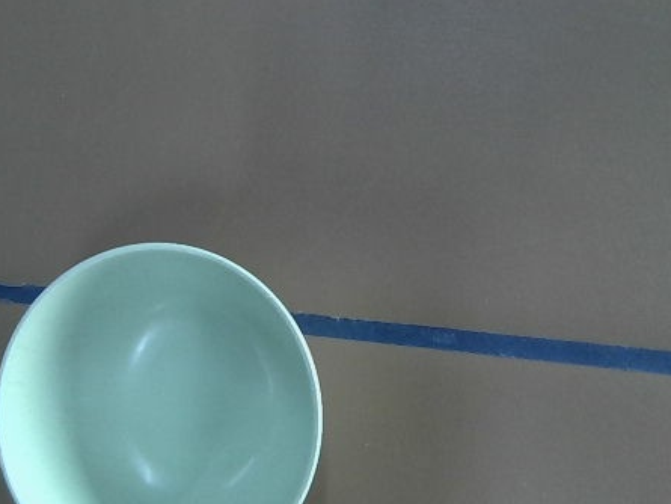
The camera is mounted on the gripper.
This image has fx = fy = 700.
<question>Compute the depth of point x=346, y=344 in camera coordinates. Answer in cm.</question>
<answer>~32.2 centimeters</answer>
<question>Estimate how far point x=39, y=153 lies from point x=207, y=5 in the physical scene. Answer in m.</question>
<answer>~0.112 meters</answer>
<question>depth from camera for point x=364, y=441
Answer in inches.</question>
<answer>~12.5 inches</answer>
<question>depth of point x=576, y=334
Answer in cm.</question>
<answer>~30.7 centimeters</answer>
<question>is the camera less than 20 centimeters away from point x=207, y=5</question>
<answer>nope</answer>
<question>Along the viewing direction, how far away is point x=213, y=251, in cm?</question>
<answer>~33.3 centimeters</answer>
